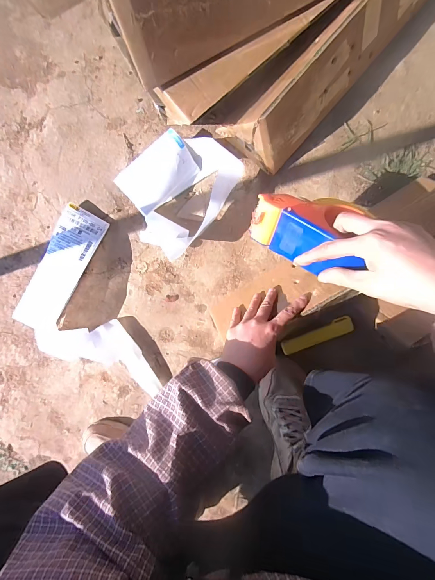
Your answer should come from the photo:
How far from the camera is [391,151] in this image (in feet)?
1.832

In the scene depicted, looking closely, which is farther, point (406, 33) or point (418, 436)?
point (406, 33)

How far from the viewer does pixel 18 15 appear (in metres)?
0.501

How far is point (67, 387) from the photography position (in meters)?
0.610

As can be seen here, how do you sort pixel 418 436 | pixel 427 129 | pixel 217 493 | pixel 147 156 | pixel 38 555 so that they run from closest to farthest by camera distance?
pixel 418 436, pixel 38 555, pixel 147 156, pixel 427 129, pixel 217 493

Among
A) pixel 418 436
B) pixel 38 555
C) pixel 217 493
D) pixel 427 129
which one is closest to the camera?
pixel 418 436

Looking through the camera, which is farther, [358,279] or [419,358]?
[419,358]

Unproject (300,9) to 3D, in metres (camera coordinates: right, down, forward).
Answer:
(0.115, -0.390, 0.416)

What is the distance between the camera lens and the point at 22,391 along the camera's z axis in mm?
612

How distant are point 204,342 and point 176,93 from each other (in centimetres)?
42.2

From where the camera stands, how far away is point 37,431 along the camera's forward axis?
62.6cm

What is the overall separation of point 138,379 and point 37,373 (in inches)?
8.23

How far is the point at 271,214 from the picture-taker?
0.364 metres

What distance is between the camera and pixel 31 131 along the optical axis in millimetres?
516

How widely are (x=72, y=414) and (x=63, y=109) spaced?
22.99 inches

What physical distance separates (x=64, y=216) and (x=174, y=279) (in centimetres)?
21.9

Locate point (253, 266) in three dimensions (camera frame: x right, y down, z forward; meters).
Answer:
(0.068, -0.044, 0.573)

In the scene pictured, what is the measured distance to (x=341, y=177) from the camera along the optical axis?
557mm

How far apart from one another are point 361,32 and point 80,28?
0.461 m

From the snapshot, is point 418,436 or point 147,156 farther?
point 147,156

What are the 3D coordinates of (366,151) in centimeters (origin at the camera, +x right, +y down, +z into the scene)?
(27.2, -25.3, 55.5)

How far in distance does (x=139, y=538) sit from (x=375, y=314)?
488 mm

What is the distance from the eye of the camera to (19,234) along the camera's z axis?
54.3 cm
